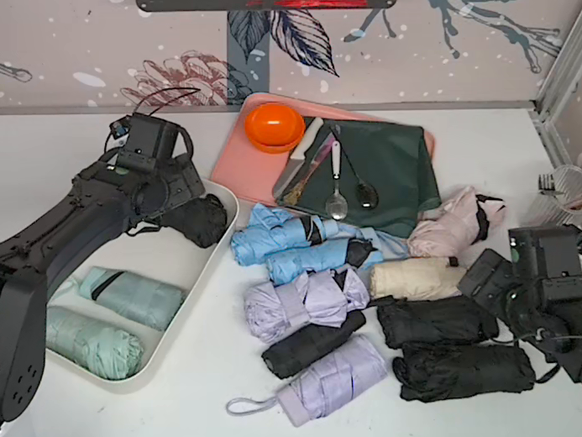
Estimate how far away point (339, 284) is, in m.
0.906
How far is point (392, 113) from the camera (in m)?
1.227
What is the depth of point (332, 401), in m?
0.835
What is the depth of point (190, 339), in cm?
92.9
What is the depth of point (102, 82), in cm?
123.6
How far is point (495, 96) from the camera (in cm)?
126.3
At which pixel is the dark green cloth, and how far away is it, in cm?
(382, 175), 110.5 cm
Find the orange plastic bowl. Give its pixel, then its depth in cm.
(270, 128), 114.5 cm
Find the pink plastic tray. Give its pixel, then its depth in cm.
(254, 100), 123.8 cm
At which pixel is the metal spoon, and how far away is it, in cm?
(336, 206), 107.8 cm
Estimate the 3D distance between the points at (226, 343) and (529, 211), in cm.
55.4
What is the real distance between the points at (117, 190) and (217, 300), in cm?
37.3
